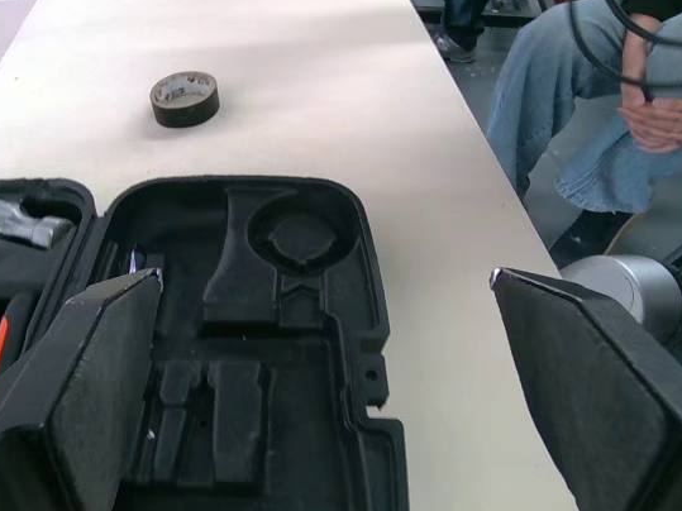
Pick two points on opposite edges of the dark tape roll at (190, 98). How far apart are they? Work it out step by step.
Real size ≈ 4.9 cm
Edges: (152, 104), (218, 94)
Apparent size = sqrt((218 - 152)^2 + (104 - 94)^2) = 67 px
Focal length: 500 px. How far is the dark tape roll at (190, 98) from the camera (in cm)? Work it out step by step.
Distance = focal length * real size / apparent size = 500 * 4.9 / 67 = 36.6 cm
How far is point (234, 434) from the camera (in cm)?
18.8
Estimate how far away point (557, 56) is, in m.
0.843
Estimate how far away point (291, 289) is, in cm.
23.7
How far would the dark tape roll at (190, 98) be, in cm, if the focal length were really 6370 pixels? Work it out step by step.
Distance = focal length * real size / apparent size = 6370 * 4.9 / 67 = 465.9 cm
